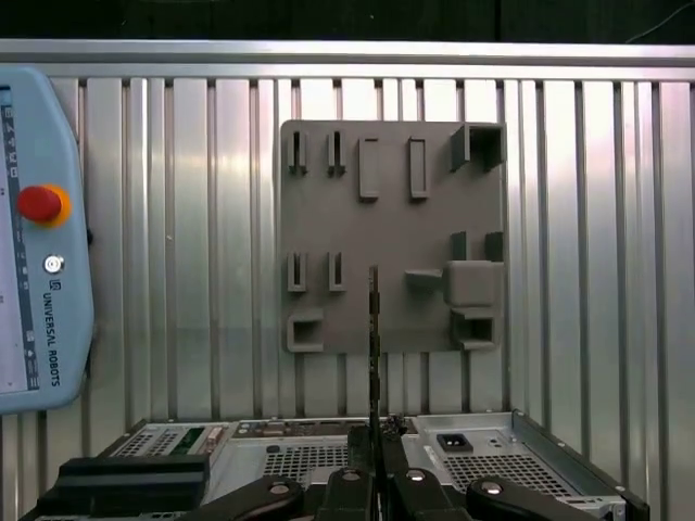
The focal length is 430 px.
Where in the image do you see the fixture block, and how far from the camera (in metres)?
[391, 227], 0.403 metres

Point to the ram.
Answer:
(374, 326)

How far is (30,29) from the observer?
119.3cm

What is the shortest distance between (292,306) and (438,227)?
15.5 centimetres

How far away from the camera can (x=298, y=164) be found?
0.40 m

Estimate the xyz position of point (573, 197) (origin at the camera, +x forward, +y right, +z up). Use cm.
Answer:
(41.9, 22.4, 6.8)

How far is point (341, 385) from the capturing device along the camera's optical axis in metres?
0.41

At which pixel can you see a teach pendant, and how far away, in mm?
(32, 271), 363 mm

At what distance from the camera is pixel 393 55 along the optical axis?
0.41 m

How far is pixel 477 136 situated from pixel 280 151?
0.592 ft

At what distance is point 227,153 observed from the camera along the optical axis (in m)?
0.40

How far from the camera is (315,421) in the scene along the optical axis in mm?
390

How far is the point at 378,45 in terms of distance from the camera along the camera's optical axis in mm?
411

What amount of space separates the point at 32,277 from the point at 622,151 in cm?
56.2

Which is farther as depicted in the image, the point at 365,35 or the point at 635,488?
the point at 365,35

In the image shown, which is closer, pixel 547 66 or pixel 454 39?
pixel 547 66

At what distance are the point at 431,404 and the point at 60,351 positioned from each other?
333mm

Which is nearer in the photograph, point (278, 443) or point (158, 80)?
point (278, 443)

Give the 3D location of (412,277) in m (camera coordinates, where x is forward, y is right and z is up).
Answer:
(0.384, 0.059, -0.010)

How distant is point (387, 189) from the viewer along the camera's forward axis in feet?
1.32
